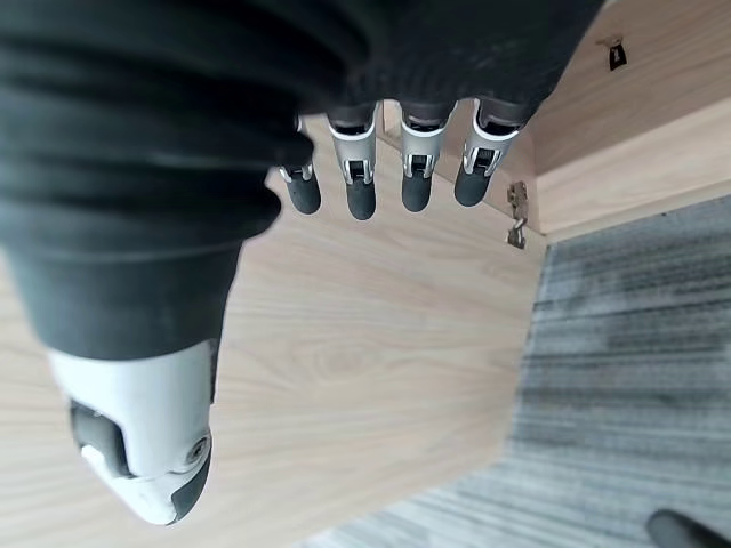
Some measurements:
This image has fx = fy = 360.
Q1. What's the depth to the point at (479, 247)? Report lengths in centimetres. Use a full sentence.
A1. The point at (479, 247) has a depth from the camera of 46.4 cm.

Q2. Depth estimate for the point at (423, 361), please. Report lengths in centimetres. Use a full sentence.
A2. From where the picture was taken, the point at (423, 361) is about 41.9 cm away.

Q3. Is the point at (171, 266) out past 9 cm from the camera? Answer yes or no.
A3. No.

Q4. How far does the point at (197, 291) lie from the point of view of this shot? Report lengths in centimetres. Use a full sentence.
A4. Measured from the camera, the point at (197, 291) is 6.4 cm away.

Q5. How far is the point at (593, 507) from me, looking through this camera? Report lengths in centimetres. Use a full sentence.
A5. The z-distance from the camera to the point at (593, 507) is 57.5 cm.

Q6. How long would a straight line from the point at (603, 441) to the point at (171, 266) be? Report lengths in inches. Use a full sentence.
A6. From the point at (603, 441) to the point at (171, 266) it is 28.5 in.

